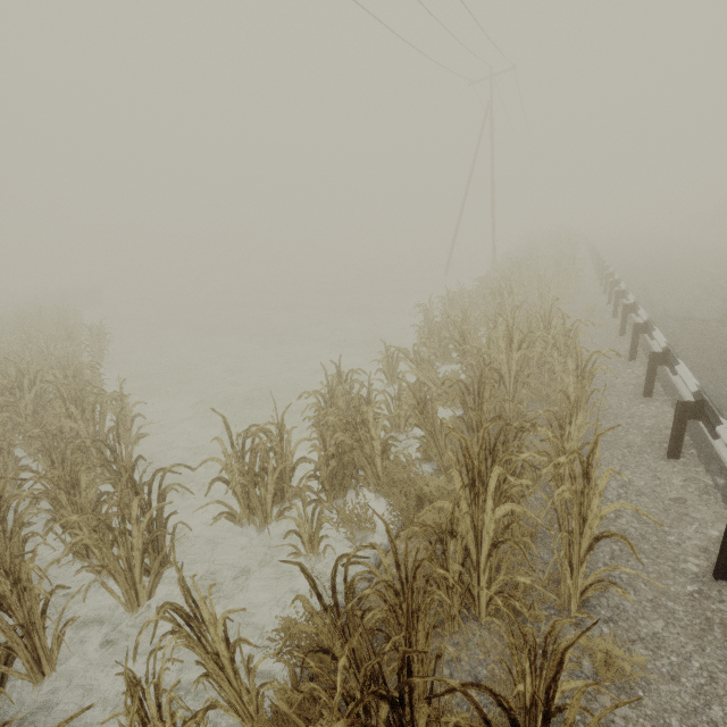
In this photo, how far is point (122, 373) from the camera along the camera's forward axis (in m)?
13.7

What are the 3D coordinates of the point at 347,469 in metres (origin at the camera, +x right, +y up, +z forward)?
(-0.25, -1.59, 5.45)

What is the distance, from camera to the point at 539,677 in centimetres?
210

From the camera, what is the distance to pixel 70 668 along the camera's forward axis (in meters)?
3.67

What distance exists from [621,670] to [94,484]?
6098 mm

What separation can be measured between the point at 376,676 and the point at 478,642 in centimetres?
176

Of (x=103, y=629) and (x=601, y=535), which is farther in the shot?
(x=103, y=629)

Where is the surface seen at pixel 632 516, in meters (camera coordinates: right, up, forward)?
(3.09, -1.76, 4.18)

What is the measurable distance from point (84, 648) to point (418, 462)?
465 cm

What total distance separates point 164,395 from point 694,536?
1218cm

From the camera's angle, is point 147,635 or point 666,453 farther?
point 666,453

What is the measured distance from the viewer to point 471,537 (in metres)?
2.99

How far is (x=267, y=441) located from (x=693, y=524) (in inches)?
196

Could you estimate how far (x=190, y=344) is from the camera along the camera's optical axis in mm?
17922

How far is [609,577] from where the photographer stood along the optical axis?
11.5ft

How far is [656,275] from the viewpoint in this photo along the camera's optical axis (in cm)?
1628

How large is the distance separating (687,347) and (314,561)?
9208 mm

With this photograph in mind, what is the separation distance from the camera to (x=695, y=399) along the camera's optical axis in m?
4.90

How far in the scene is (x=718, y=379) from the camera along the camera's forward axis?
6.60 m

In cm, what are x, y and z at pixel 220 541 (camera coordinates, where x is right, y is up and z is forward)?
(-207, -258, 527)

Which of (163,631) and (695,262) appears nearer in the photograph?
(163,631)

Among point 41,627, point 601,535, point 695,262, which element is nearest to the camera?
point 601,535

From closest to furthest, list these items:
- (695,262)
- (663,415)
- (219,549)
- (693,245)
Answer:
(219,549), (663,415), (695,262), (693,245)
